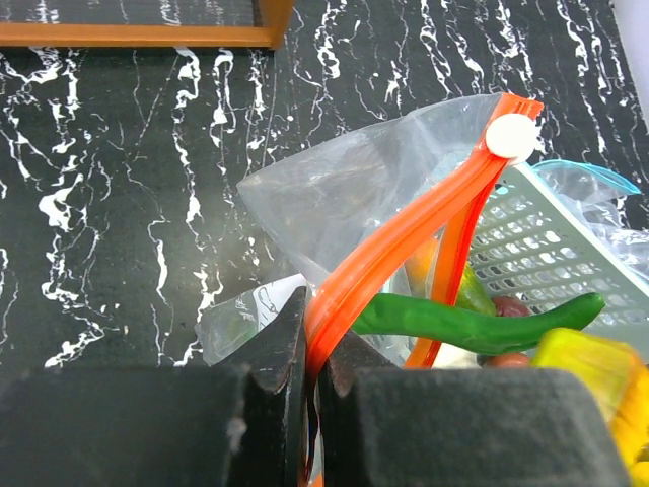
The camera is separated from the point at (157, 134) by 0.414 m.
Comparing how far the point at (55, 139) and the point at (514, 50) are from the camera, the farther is the point at (514, 50).
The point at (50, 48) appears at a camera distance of 0.399 m.
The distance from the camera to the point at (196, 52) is 0.443 m.
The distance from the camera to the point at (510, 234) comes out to 0.361 m.
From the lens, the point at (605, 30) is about 0.655 m away.
